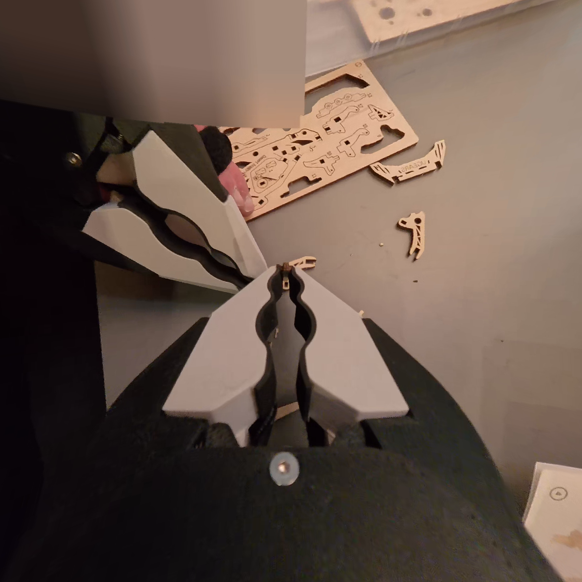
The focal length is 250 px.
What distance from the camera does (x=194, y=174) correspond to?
11.8 centimetres

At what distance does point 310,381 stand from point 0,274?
0.26 metres

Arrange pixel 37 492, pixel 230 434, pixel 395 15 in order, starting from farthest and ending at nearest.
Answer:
pixel 395 15 → pixel 37 492 → pixel 230 434

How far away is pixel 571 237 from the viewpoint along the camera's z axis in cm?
17.3

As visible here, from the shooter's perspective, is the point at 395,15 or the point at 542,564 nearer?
the point at 542,564

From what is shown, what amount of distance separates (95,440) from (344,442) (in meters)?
0.06

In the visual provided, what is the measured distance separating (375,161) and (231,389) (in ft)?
0.63

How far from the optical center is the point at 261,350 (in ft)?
0.26

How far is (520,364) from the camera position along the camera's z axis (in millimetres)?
156

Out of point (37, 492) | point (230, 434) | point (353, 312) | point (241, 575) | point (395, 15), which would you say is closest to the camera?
point (241, 575)

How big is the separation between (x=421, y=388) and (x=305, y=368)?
0.03 meters

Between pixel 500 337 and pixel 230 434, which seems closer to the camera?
pixel 230 434

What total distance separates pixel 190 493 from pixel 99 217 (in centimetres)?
13.1

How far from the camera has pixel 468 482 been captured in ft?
0.17

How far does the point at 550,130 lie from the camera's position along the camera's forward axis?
192mm

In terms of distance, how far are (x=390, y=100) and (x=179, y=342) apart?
0.771 feet

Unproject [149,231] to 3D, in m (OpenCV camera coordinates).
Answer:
(-0.073, -0.030, 0.130)

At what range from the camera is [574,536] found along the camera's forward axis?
11.1 centimetres

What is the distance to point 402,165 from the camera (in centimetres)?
18.9

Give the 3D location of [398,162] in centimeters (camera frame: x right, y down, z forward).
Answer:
(8.2, -9.6, 19.4)

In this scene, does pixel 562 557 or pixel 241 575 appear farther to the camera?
pixel 562 557

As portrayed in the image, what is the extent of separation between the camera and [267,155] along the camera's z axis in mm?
199

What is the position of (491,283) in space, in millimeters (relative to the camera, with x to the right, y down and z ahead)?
(132, -4, 169)
